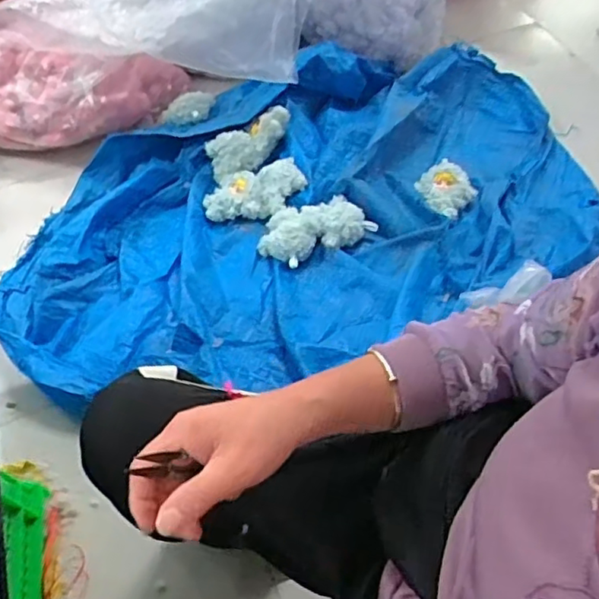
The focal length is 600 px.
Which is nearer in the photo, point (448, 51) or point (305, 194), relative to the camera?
point (305, 194)

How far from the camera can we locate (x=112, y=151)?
1.303 metres

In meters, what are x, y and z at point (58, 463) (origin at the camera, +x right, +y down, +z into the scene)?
(-0.402, 0.274, 1.007)

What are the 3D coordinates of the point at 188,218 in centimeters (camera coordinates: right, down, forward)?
(-23.0, -16.8, 124.6)

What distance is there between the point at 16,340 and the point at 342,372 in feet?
2.681

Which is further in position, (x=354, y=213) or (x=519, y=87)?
(x=519, y=87)

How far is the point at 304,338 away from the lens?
108.2cm

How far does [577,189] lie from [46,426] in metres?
1.113

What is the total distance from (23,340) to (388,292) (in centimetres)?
67.6

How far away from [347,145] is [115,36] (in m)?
0.526

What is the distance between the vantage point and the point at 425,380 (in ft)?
1.587

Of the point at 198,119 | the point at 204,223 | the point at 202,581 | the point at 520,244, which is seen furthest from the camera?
the point at 198,119

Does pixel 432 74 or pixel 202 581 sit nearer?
pixel 202 581

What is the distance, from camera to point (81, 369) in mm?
1070

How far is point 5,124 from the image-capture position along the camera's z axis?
133.4 centimetres

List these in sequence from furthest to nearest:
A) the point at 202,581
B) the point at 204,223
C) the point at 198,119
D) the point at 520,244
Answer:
the point at 198,119 > the point at 204,223 > the point at 520,244 > the point at 202,581

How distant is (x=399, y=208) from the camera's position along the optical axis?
1237 millimetres

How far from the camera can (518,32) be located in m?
1.594

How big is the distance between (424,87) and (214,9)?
497mm

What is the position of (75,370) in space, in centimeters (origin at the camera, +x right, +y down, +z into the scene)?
(-39.5, 12.5, 106.2)

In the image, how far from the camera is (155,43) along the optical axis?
1.163 meters

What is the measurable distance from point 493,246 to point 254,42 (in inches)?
24.06

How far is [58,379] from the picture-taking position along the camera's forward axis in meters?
1.027
